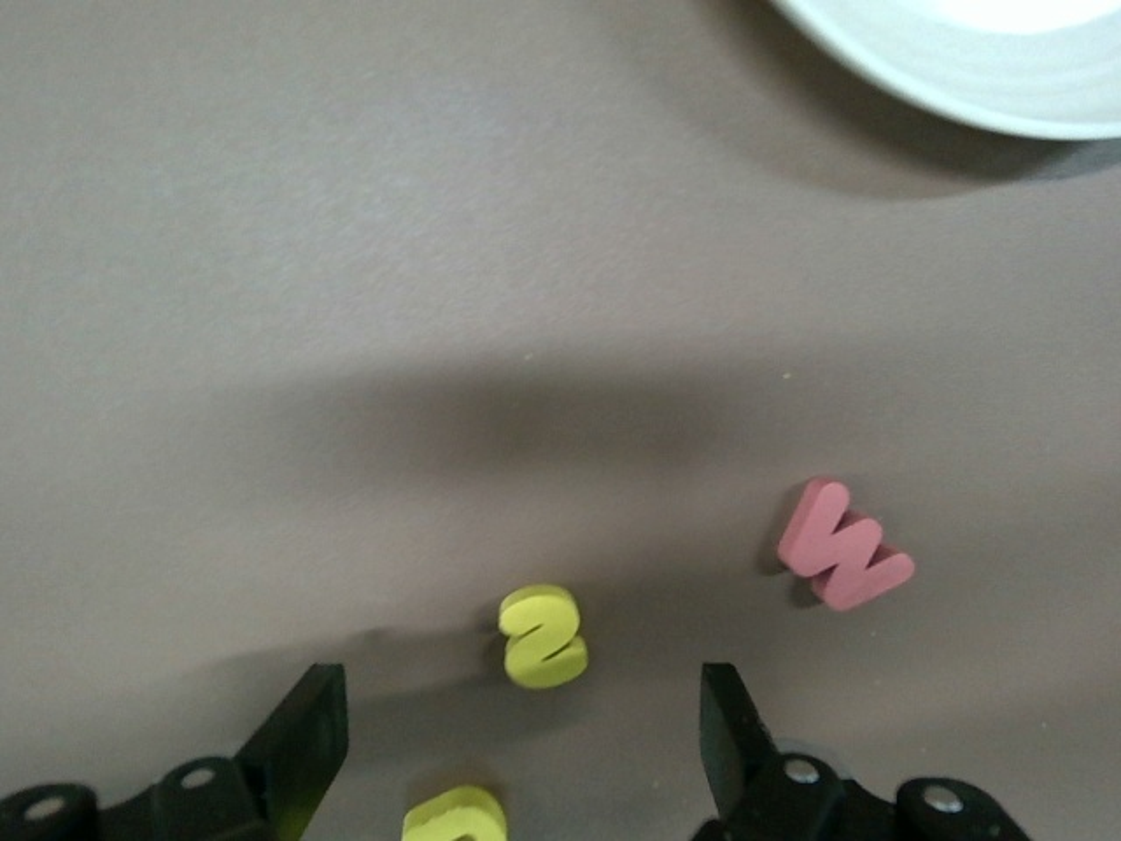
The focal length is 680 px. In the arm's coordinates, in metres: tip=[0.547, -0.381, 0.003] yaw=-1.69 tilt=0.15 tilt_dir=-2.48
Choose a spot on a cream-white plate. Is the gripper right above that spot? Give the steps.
Cream-white plate: at (1029, 69)
Spot straight below the gripper: (522, 677)
Offset right in the image ≈ 0.120 m
Offset up in the image ≈ 0.141 m
Image right, in the arm's axes = (cos(yaw), sin(yaw)) = (cos(-1.69), sin(-1.69)) = (-0.119, -0.993)
Image up, in the arm's axes = (-sin(yaw), cos(yaw)) = (0.993, -0.119)
Move = offset right × image right + offset up × image up = 0.120 × (-0.119, -0.993) + 0.141 × (0.993, -0.119) = (0.126, -0.136) m
New position = tip + move = (0.547, -0.381) + (0.126, -0.136) = (0.673, -0.517) m
Distance to move = √(0.126² + (-0.136)²) = 0.185 m
Lined up (within 0.02 m)? 0.185 ≥ 0.02, so no
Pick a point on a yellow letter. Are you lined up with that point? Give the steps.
Yellow letter: at (538, 617)
Spot straight below the gripper: (522, 677)
Offset right in the image ≈ 0.005 m
Offset up in the image ≈ 0.015 m
Image right, in the arm's axes = (cos(yaw), sin(yaw)) = (cos(-1.69), sin(-1.69)) = (-0.119, -0.993)
Image up, in the arm's axes = (-sin(yaw), cos(yaw)) = (0.993, -0.119)
Move = offset right × image right + offset up × image up = 0.005 × (-0.119, -0.993) + 0.015 × (0.993, -0.119) = (0.014, -0.007) m
New position = tip + move = (0.547, -0.381) + (0.014, -0.007) = (0.561, -0.388) m
Distance to move = √(0.014² + (-0.007)²) = 0.016 m
Lined up (within 0.02 m)? 0.016 < 0.02, so yes
